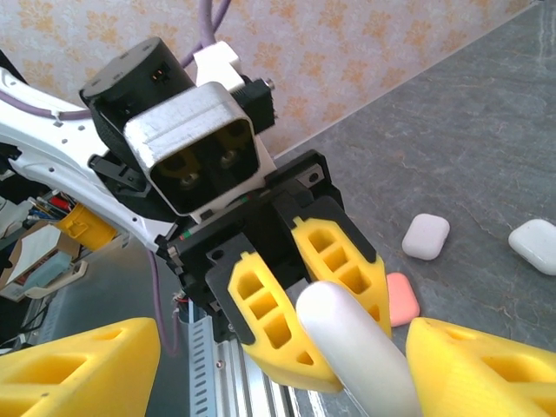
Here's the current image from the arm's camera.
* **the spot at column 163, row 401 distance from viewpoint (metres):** 0.467
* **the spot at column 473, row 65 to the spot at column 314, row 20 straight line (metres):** 0.295
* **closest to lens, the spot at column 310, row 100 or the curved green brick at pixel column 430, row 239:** no curved green brick in this image
